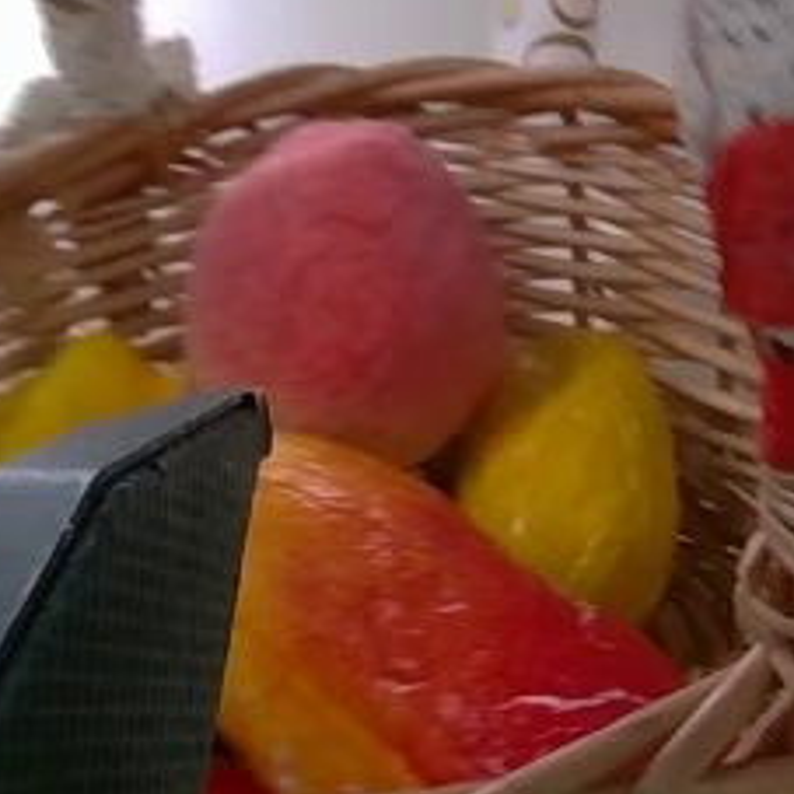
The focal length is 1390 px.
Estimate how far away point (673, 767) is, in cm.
13.2
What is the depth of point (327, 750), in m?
0.180
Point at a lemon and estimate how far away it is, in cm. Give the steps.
Position in the image: (564, 463)
Edge pixels: (491, 402), (676, 517)
Size in the image = √((676 - 491)² + (517 - 402)²) = 218 px
True size ≈ 4.0 cm
Depth = focal length · true size / size in the image = 1390 · 4.0 / 218 = 25.5 cm
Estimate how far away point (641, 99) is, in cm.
26.5
